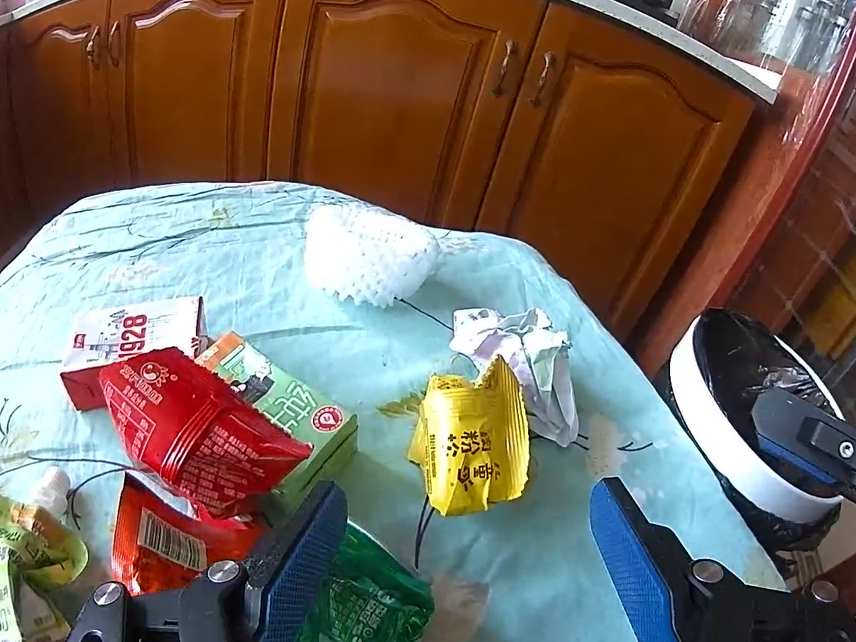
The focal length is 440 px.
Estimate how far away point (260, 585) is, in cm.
6.9
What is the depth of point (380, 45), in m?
0.588
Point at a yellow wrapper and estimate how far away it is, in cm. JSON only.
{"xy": [472, 449], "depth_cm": 17.1}
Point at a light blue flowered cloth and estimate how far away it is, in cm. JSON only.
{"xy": [543, 601], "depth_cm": 17.3}
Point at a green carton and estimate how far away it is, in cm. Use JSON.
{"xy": [294, 413], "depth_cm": 17.6}
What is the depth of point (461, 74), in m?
0.628
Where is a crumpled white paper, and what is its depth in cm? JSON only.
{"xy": [529, 360], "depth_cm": 20.6}
